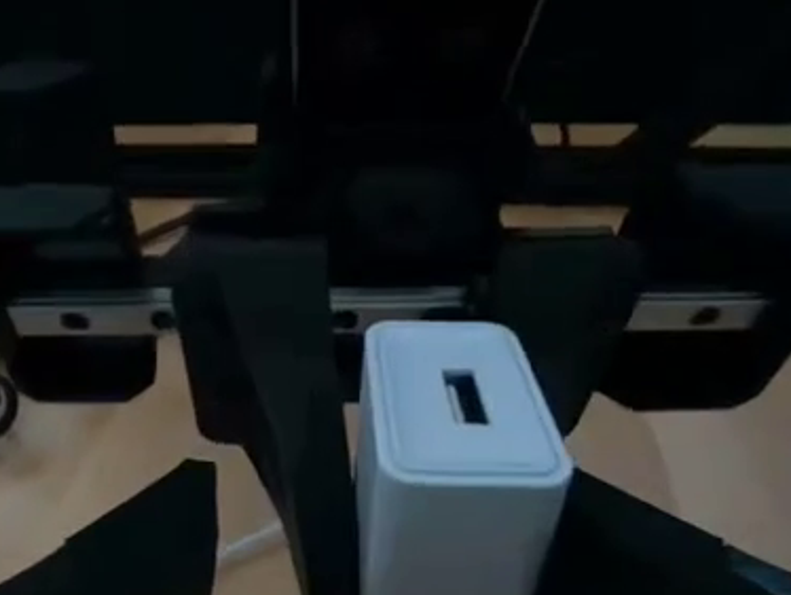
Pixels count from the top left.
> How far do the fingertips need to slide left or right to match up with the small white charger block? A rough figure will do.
right 0.01 m
